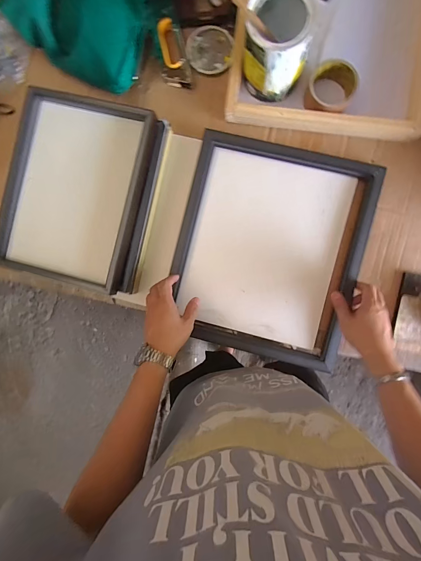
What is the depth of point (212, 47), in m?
0.581
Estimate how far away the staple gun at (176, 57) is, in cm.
58.3
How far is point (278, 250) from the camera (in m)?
0.564
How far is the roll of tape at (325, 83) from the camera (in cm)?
55.0
